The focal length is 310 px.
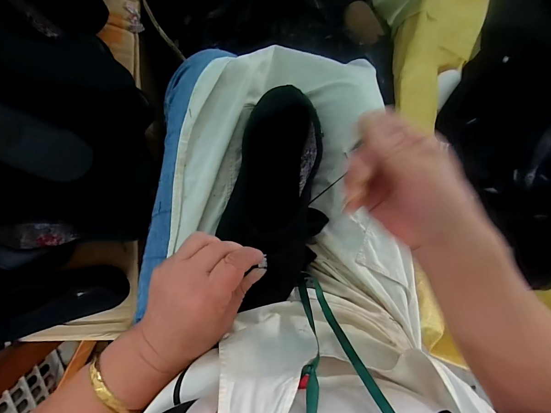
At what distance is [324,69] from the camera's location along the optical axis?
36.9 cm

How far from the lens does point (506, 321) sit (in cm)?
25.1

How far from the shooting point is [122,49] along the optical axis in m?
0.49

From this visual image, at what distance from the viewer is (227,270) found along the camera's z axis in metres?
0.26

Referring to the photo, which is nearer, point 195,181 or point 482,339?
point 482,339

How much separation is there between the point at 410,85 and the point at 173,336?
57.7 centimetres

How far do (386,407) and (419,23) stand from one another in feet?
2.07

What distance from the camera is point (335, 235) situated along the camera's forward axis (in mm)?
379

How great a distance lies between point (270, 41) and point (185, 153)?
0.45m

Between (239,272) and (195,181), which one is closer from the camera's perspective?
(239,272)

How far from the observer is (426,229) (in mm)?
237

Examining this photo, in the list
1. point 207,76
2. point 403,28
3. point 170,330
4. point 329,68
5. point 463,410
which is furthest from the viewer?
point 403,28

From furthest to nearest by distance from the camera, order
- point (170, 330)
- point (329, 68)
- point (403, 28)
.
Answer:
1. point (403, 28)
2. point (329, 68)
3. point (170, 330)

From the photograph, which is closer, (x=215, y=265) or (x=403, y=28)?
(x=215, y=265)

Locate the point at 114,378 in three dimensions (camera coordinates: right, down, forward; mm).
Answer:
(-129, 137, 247)

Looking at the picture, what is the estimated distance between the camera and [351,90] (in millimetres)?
365

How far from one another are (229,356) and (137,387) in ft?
0.26

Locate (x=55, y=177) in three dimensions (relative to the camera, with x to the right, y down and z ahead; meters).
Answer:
(-0.246, -0.033, 0.346)

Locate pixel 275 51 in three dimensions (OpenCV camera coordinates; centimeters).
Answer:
(0.0, -19.4, 38.6)

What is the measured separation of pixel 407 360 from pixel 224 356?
14.7 centimetres

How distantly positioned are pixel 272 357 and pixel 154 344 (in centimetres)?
9.9

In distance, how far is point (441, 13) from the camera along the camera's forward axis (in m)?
0.64

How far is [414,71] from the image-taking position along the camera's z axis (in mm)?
577
